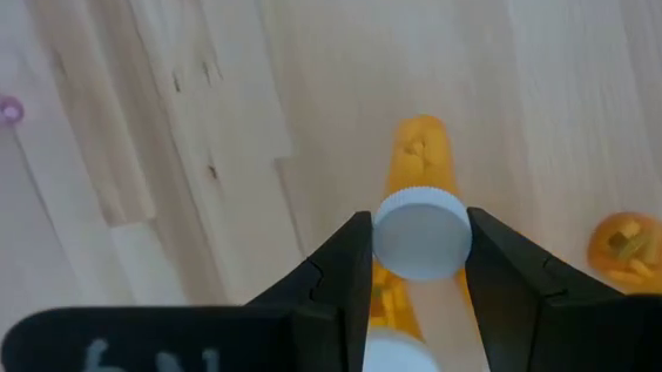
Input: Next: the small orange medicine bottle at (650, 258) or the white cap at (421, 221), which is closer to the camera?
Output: The white cap.
